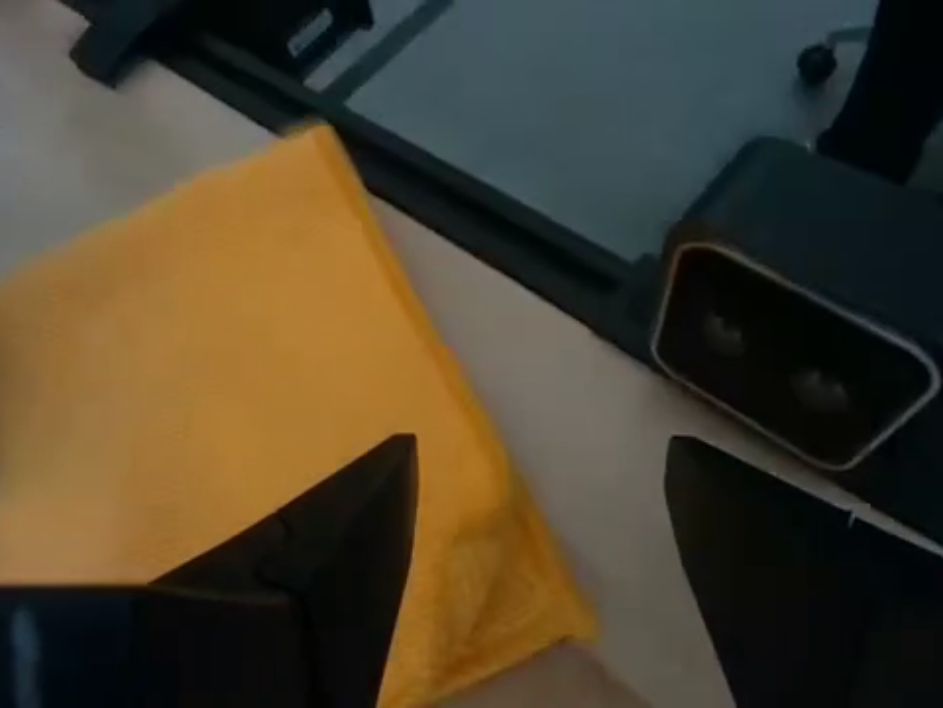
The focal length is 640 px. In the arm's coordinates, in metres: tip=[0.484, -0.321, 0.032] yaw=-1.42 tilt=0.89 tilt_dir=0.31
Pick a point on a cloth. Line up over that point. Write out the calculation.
Cloth: pixel (193, 360)
Where the gripper would land: (575, 520)
Offset right in the picture: about -0.100 m
Offset up in the picture: about 0.049 m
Picture right, in the arm's axes = (cos(yaw), sin(yaw)) = (cos(-1.42), sin(-1.42)) = (0.150, -0.989)
Picture up, in the arm's axes = (-sin(yaw), cos(yaw)) = (0.989, 0.150)
Move = offset right * picture right + offset up * picture up = -0.100 * (0.150, -0.989) + 0.049 * (0.989, 0.150) = (0.033, 0.106) m
Goal = tip + move = (0.484, -0.321) + (0.033, 0.106) = (0.517, -0.215) m
Length of the move = sqrt(0.033^2 + 0.106^2) = 0.111 m
Already lined up (within 0.02 m)? 0.111 >= 0.02, so no
